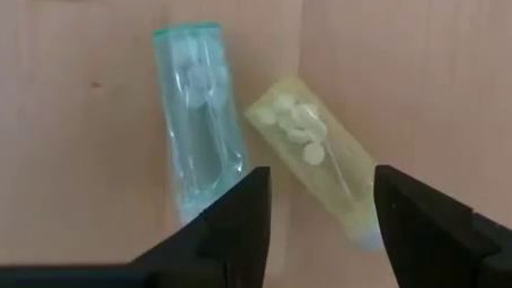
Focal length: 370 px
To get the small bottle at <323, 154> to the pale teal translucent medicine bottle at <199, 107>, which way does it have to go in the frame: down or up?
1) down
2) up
2)
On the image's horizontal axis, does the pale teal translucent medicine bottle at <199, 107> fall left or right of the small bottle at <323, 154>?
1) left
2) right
1)
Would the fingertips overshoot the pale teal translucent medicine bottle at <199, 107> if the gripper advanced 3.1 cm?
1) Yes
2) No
1)
